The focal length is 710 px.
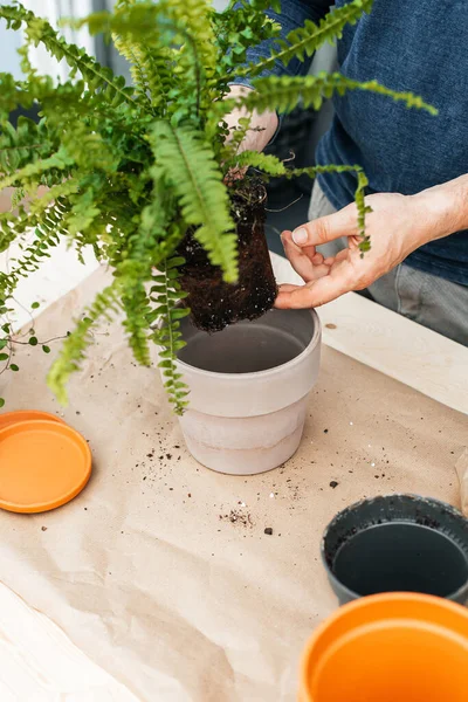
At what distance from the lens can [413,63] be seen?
1.19m

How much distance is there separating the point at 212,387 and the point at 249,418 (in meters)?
0.09

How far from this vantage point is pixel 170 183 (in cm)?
74

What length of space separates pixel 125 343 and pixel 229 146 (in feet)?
1.91

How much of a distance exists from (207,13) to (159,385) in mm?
623

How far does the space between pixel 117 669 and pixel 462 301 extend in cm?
96

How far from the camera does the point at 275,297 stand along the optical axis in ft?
3.37

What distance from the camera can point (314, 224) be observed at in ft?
3.40

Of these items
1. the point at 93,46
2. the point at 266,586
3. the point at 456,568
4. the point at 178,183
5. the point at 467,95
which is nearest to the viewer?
the point at 178,183

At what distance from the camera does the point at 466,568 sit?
0.78 m

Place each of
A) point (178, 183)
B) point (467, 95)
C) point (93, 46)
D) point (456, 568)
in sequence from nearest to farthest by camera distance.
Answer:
point (178, 183) → point (456, 568) → point (467, 95) → point (93, 46)

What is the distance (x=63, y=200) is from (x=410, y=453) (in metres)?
0.64

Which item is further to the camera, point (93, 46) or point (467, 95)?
point (93, 46)

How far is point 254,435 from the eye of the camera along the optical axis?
3.37 feet

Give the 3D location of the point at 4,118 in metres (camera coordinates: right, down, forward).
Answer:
(-0.24, -0.25, 0.75)

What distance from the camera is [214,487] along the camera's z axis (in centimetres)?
108

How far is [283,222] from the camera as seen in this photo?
2842 mm

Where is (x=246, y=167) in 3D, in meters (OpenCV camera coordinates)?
(0.02, -0.26, 1.00)

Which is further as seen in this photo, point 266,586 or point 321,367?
point 321,367

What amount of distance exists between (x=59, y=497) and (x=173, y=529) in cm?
17

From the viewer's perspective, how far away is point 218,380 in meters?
0.93

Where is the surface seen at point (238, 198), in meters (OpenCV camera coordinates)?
(0.01, -0.20, 0.92)

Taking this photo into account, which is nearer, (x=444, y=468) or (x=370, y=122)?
(x=444, y=468)
